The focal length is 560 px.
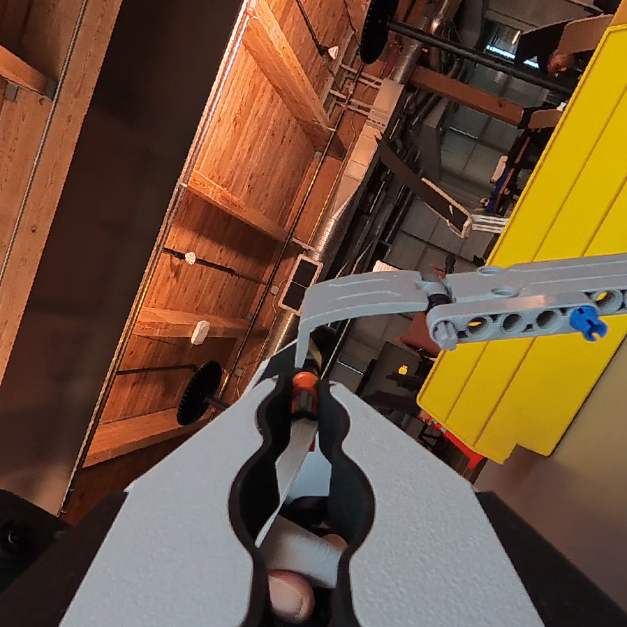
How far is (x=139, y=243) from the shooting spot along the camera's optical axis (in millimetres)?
3088

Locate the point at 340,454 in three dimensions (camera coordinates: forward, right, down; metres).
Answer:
(0.100, 0.005, 0.027)

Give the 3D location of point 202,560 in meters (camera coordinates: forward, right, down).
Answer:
(0.076, -0.016, 0.036)

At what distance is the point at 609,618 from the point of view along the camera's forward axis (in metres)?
0.066

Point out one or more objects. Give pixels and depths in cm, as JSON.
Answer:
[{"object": "orange connector", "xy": [301, 382], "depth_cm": 14.3}]

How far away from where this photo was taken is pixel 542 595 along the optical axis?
0.070m

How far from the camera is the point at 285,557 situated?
16.3cm

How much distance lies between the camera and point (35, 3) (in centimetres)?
323.7

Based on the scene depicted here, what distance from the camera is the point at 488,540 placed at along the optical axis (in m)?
0.079

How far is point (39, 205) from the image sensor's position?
3.201 m

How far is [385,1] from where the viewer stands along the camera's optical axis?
3277mm
